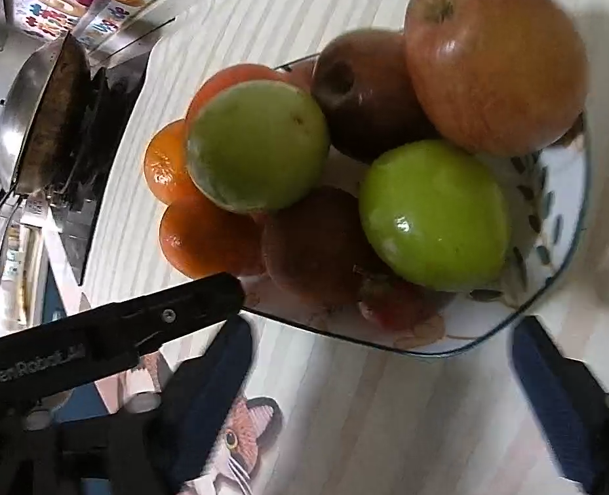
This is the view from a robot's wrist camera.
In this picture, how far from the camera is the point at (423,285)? About 14.8 cm.
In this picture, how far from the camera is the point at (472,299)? About 15.3 cm.
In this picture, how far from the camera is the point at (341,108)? About 16.0 cm.
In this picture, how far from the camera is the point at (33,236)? About 117.5 cm.
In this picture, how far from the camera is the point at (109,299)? About 49.4 cm.
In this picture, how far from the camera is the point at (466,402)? About 16.2 cm.
